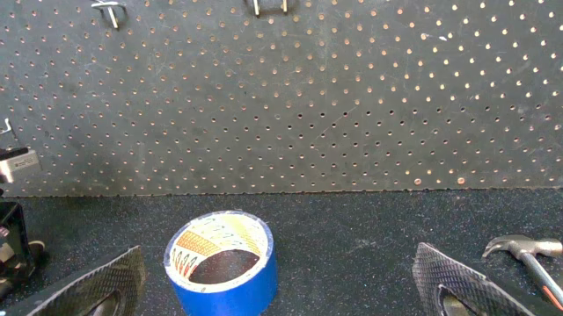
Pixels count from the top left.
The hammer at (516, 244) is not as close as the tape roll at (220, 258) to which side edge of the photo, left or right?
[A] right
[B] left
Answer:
[B]
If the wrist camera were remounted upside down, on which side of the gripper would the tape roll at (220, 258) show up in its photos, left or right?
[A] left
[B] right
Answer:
[B]
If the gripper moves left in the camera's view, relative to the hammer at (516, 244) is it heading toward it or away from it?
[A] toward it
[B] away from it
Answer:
[B]
